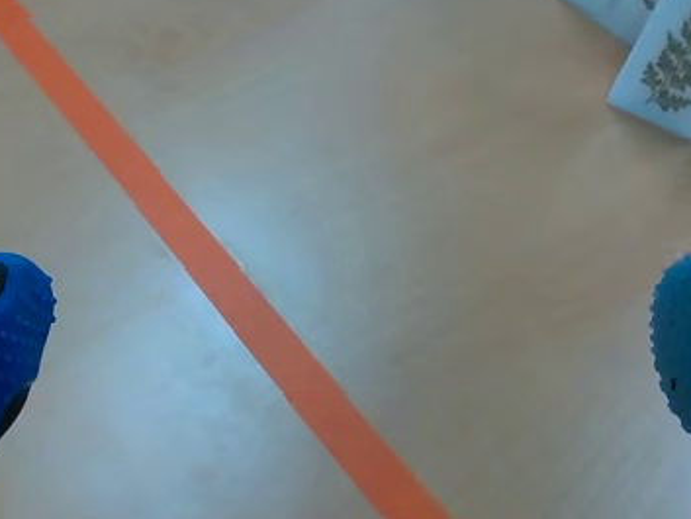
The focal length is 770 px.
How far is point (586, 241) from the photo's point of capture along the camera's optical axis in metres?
0.37

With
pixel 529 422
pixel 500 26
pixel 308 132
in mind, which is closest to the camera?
pixel 529 422

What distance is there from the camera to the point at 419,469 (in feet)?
0.92

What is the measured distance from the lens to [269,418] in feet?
0.93

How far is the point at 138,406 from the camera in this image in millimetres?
275

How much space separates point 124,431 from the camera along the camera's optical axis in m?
0.27

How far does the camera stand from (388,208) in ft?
1.17

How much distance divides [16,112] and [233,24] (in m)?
0.13

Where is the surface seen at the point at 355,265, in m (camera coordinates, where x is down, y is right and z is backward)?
(0.003, 0.004, -0.333)

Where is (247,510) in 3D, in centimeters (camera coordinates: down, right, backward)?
(8.5, -3.4, -26.1)

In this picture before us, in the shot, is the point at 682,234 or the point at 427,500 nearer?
the point at 427,500

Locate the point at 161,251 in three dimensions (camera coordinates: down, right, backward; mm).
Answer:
(-3, -77, -318)

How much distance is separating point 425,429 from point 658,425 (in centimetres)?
9.6

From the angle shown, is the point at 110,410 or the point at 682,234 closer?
the point at 110,410

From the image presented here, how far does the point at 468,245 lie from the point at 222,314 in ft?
0.39

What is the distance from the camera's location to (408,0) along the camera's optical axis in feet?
1.53

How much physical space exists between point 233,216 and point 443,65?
167 mm

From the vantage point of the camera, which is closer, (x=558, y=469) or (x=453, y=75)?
(x=558, y=469)

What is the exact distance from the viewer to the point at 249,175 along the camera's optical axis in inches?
13.91

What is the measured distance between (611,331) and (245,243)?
16.1 cm

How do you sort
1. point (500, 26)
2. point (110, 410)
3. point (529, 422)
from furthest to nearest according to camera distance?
point (500, 26)
point (529, 422)
point (110, 410)

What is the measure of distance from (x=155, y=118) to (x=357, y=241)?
0.12 meters

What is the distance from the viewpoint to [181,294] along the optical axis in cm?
30.7
